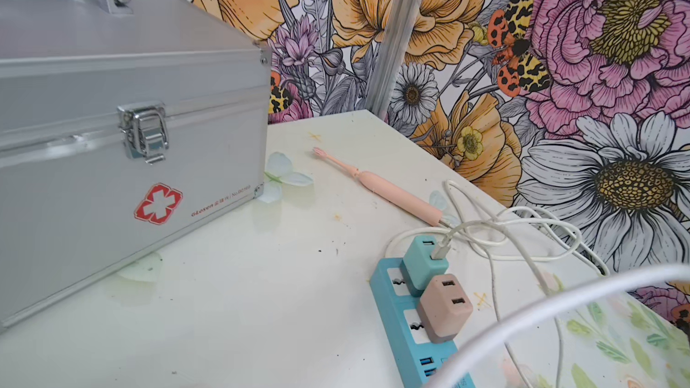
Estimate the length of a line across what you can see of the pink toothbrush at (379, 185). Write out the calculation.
Real size ≈ 22.4 cm
Opposite edges: (314, 148), (440, 220)
Size in the image = √((440 - 314)² + (220 - 148)²) = 145 px
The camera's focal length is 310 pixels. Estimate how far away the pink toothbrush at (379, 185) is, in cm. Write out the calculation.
Distance from the camera = focal length · real size / size in the image = 310 · 22.4 / 145 = 47.9 cm
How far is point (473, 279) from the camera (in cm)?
41.9
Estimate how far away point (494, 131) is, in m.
0.623
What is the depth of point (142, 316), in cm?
25.0
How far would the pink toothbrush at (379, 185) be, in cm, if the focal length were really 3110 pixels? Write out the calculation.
Distance from the camera = focal length · real size / size in the image = 3110 · 22.4 / 145 = 480.4 cm
